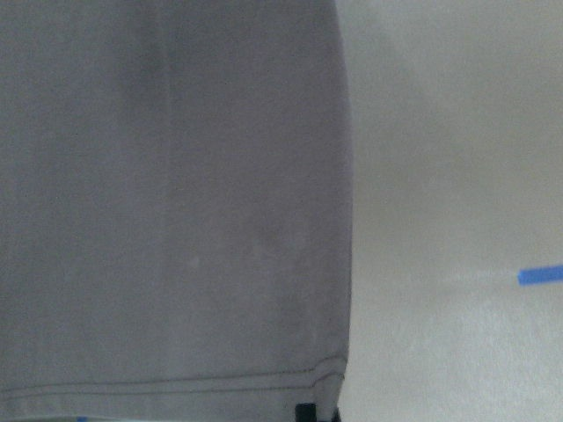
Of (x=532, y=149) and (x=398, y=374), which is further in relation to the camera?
(x=398, y=374)

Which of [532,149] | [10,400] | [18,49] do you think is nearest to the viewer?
[532,149]

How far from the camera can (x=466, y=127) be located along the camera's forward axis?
249 mm

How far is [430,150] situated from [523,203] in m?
0.064

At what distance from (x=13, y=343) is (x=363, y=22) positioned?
31.6cm

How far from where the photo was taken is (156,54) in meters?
0.286

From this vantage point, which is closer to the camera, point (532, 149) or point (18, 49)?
point (532, 149)

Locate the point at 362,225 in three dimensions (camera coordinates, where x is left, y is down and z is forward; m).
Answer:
(-0.053, 0.010, 0.267)

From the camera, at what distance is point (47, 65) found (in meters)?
0.298

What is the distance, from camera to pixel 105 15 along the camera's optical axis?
0.289m

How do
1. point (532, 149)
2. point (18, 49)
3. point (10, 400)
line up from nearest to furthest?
1. point (532, 149)
2. point (10, 400)
3. point (18, 49)

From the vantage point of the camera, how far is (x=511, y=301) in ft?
0.836

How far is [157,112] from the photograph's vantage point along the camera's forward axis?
0.284 meters

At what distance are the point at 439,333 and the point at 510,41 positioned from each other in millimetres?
185

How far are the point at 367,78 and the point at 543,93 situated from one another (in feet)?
0.338

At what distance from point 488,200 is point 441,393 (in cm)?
13.1

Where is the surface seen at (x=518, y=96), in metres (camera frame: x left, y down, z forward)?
(-0.141, -0.068, 0.242)

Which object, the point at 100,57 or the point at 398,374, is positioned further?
the point at 100,57

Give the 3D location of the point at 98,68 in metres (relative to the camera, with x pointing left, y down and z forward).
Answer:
(0.133, -0.102, 0.294)

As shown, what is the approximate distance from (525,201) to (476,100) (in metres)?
0.069

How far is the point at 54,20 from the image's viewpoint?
0.294 meters

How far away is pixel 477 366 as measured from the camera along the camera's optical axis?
263 millimetres

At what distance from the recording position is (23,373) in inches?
10.67
